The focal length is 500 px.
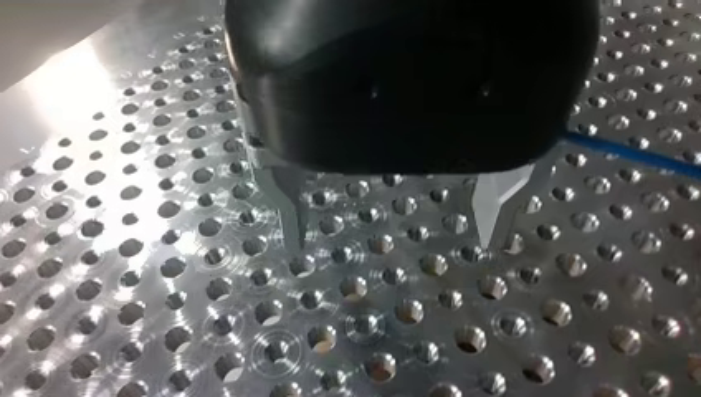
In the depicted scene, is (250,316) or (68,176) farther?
(68,176)

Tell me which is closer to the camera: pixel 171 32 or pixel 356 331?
pixel 356 331

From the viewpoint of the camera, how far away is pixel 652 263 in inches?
6.50

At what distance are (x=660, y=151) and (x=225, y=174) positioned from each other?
0.568 ft

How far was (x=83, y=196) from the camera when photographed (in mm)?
202

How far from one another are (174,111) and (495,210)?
0.16m

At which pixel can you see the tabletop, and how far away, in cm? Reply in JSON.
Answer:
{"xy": [164, 273], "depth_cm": 17.6}

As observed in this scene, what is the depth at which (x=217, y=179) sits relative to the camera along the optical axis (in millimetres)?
204

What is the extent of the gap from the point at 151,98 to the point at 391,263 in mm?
149

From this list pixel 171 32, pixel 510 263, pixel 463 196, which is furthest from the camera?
pixel 171 32

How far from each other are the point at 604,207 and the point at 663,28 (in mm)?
132

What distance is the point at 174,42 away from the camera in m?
0.27

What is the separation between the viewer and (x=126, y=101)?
24.2 cm

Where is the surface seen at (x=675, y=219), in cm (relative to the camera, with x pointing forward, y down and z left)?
(17.7, 0.2, -11.2)

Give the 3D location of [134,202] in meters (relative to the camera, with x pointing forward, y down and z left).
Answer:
(0.199, -0.005, 0.087)

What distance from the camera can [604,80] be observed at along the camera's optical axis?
0.23m

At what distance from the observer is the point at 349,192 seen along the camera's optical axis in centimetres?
19.5

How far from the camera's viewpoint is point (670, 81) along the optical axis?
0.23 m
